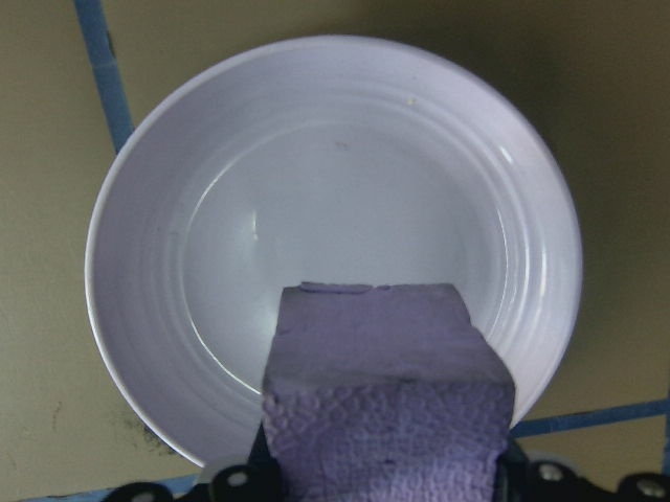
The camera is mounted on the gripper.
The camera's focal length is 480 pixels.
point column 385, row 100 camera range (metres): 0.19
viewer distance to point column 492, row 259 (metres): 0.22
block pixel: column 388, row 388
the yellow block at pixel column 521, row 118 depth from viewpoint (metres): not visible
